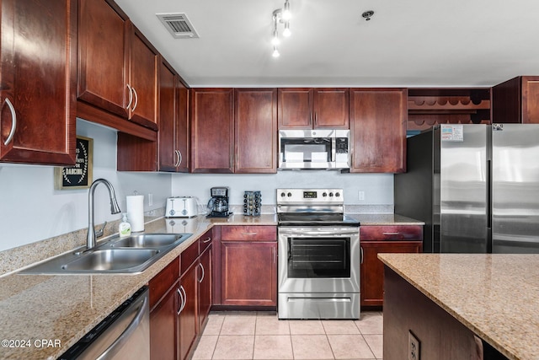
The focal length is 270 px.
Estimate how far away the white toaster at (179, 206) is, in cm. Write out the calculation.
Endpoints: (165, 206), (197, 206)
Actual span ≈ 33.8 cm
Apparent span = 197 - 165 = 32 px
Depth = focal length * actual span / apparent span = 270 * 33.8 / 32 = 285.2 cm
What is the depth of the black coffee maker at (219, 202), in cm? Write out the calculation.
Endpoints: (219, 186), (219, 217)
Actual span ≈ 34.1 cm
Apparent span = 217 - 186 = 31 px
Depth = focal length * actual span / apparent span = 270 * 34.1 / 31 = 297.0 cm
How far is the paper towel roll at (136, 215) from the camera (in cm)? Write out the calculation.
Endpoints: (135, 194), (135, 232)
Actual span ≈ 28.3 cm
Apparent span = 232 - 194 = 38 px
Depth = focal length * actual span / apparent span = 270 * 28.3 / 38 = 201.1 cm
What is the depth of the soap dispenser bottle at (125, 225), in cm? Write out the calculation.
Endpoints: (125, 212), (125, 237)
Actual span ≈ 17.0 cm
Apparent span = 237 - 212 = 25 px
Depth = focal length * actual span / apparent span = 270 * 17.0 / 25 = 183.6 cm
